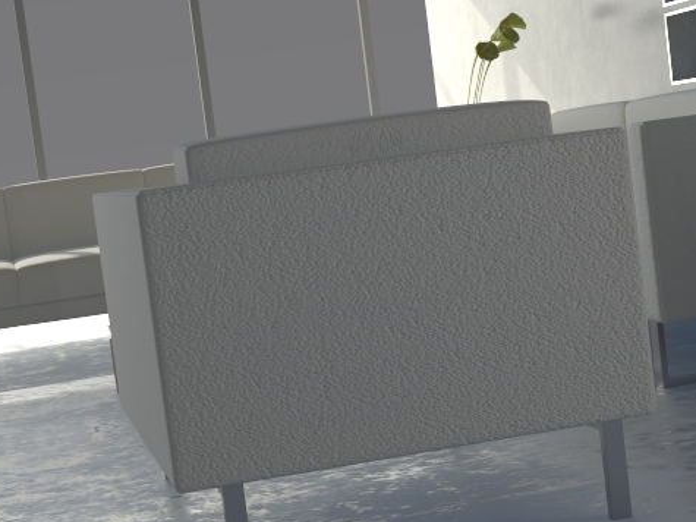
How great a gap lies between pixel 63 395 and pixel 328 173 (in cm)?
218

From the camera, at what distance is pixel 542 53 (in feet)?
17.3

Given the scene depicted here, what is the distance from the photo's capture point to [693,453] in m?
2.40

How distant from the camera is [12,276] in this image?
176 inches

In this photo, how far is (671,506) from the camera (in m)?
2.09

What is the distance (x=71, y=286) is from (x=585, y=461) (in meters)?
2.55

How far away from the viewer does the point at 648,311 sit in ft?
9.74

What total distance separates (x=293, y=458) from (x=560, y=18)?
11.5ft

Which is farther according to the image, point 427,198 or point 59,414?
point 59,414

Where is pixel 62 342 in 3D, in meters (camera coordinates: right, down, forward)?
(-1.15, 0.33, 5.17)

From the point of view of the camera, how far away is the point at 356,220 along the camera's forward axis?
6.22 ft

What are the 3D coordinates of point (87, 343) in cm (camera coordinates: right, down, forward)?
(-102, 33, 502)

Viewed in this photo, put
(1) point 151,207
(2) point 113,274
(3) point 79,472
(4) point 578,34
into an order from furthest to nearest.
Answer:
(4) point 578,34 → (3) point 79,472 → (2) point 113,274 → (1) point 151,207

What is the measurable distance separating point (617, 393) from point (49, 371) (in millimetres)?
2749

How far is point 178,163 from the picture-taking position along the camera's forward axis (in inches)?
77.8

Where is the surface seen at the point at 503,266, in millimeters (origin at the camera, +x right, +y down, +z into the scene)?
(227, 8, 1962)

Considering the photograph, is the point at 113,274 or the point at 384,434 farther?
the point at 113,274

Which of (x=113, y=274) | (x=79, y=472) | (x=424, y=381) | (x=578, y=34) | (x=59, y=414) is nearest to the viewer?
(x=424, y=381)

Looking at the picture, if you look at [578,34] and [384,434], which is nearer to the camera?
[384,434]

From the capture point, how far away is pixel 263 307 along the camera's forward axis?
6.12 ft

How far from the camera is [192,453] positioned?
6.06 feet

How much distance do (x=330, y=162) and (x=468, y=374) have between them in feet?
1.23

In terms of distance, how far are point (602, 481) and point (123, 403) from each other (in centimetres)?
91
